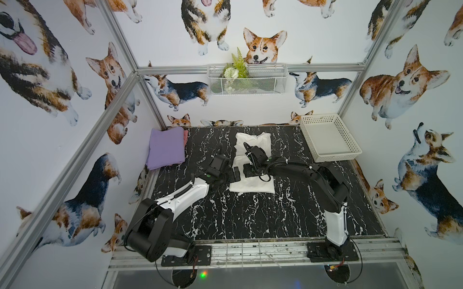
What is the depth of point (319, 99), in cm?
112.4
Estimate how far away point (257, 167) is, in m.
0.747
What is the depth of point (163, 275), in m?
0.709
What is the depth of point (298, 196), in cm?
92.3
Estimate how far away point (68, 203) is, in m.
0.565
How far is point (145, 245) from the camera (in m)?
0.426
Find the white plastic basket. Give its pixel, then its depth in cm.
(329, 139), 112.4 cm
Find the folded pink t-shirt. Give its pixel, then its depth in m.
(185, 132), 1.186 m
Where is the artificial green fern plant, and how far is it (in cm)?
(236, 68), 83.4 cm
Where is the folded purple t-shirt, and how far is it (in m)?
(166, 147), 1.071 m
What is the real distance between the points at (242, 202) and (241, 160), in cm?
23.1
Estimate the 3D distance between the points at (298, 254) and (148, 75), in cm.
114.7
